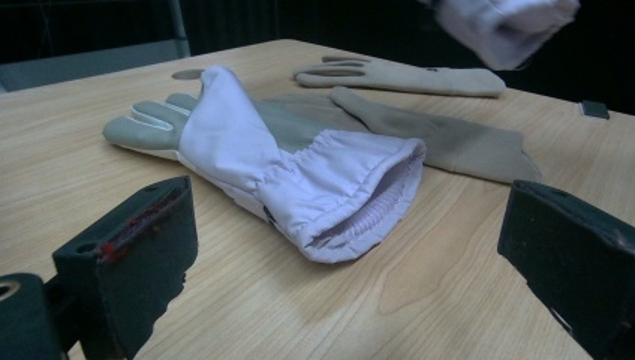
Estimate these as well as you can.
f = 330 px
Query: Which is farther out, point (277, 240) or point (614, 98)? Reply in plain English.
Result: Seen from the camera, of point (277, 240) and point (614, 98) the further one is point (614, 98).
Query: Camera-to-point (282, 63) range? Reply in plain English.
Result: Point (282, 63) sits 48.5 centimeters from the camera.
Query: Tell me the distance between point (614, 98) and point (294, 137). Reply in plain English.
Result: The segment joining point (614, 98) and point (294, 137) has a length of 39.7 centimeters.
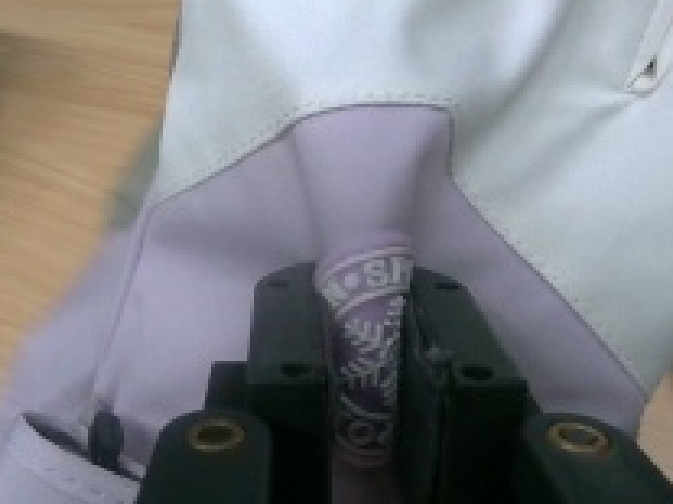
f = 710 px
Query: Which is farther out, point (489, 164) or point (245, 489)? Reply in plain English.
Result: Seen from the camera, of point (489, 164) and point (245, 489) the further one is point (489, 164).
Query: Camera-to-point (359, 268) range? Reply in plain English.
Result: Point (359, 268) sits 9.9 centimeters from the camera.
Query: Tell me the distance between point (245, 489) and point (359, 268). Reply in plain English.
Result: The segment joining point (245, 489) and point (359, 268) has a length of 4.4 centimeters.
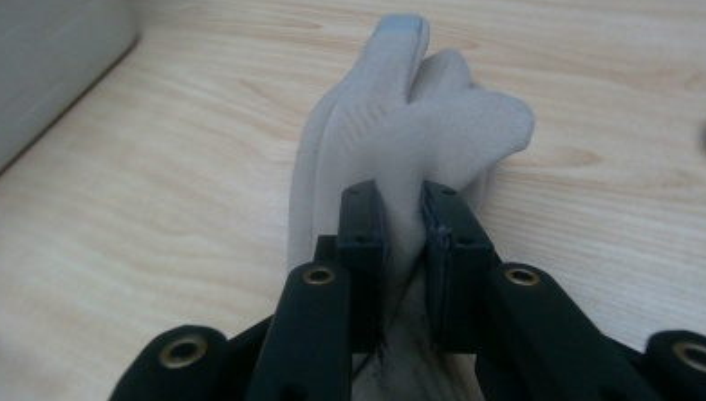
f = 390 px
Query: Which is farther out, point (347, 102) or point (177, 40)? Reply in plain English.
Result: Seen from the camera, of point (347, 102) and point (177, 40) the further one is point (177, 40).
Query: Camera-to-point (26, 44) range? Reply in plain English.
Result: Point (26, 44) sits 20.5 centimeters from the camera.
Query: Tell me the distance between point (29, 271) and point (542, 123). Reply in plain English.
Result: The segment joining point (29, 271) and point (542, 123) has a length of 24.6 centimeters.
